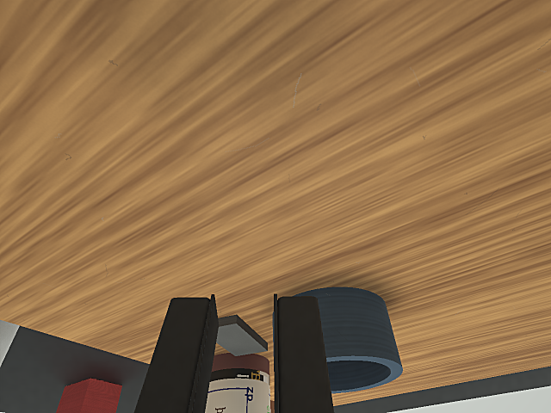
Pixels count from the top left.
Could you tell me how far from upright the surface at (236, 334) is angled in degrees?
90°
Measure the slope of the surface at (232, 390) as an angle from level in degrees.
90°
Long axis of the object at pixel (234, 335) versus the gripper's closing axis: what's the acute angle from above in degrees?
70°
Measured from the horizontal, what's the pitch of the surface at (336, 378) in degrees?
90°
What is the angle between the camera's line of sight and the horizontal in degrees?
42°
